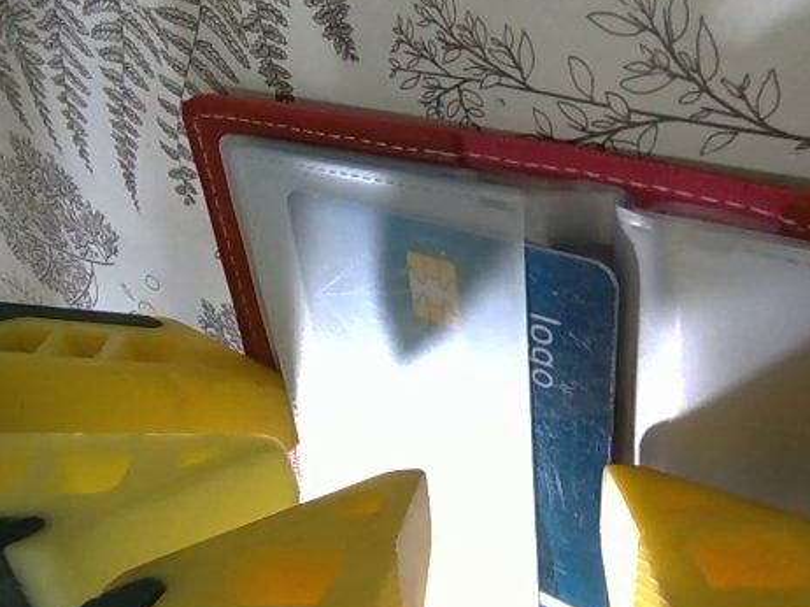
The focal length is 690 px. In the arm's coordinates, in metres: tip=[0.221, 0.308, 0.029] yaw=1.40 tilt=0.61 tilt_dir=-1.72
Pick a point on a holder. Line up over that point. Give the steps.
Holder: pixel (731, 186)
Where the gripper would land: (553, 459)
Gap right in the image ≈ 0.019 m
Gap up in the image ≈ 0.044 m
Image right, in the arm's axes = (cos(yaw), sin(yaw)) = (cos(1.40), sin(1.40)) = (0.170, 0.985)
Image up, in the arm's axes = (-sin(yaw), cos(yaw)) = (-0.985, 0.170)
Move = gap right × image right + gap up × image up = 0.019 × (0.170, 0.985) + 0.044 × (-0.985, 0.170) = (-0.040, 0.026) m
New position = tip + move = (0.221, 0.308) + (-0.040, 0.026) = (0.181, 0.334) m
Distance to move = √((-0.040)² + 0.026²) = 0.048 m
Lined up before the move (within 0.02 m)? 0.048 ≥ 0.02, so no
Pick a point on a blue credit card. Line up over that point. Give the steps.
Blue credit card: pixel (572, 348)
Where the gripper would land: (553, 459)
Gap right in the image ≈ 0.003 m
Gap up in the image ≈ 0.021 m
Image right, in the arm's axes = (cos(yaw), sin(yaw)) = (cos(1.40), sin(1.40)) = (0.170, 0.985)
Image up, in the arm's axes = (-sin(yaw), cos(yaw)) = (-0.985, 0.170)
Move = gap right × image right + gap up × image up = 0.003 × (0.170, 0.985) + 0.021 × (-0.985, 0.170) = (-0.020, 0.007) m
New position = tip + move = (0.221, 0.308) + (-0.020, 0.007) = (0.201, 0.315) m
Distance to move = √((-0.020)² + 0.007²) = 0.021 m
Lined up before the move (within 0.02 m)? 0.021 ≥ 0.02, so no
